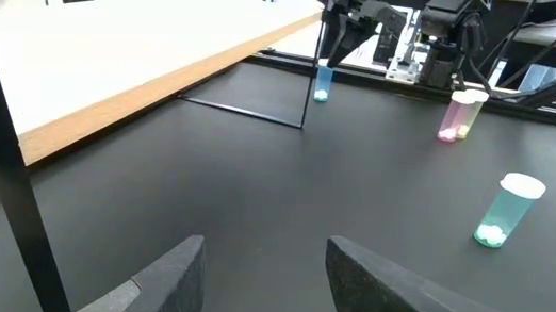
Prompt: How far does the white cap at x=520, y=184 sit to either side of the jaws? Give it in cm. Roughly is fine. Use signs: + is right.
Response: 22

Prompt: How far must I push the gripper forward so the fingertips line up with the white cap at x=520, y=184? Give it in cm. Roughly is fine.
Response: 16

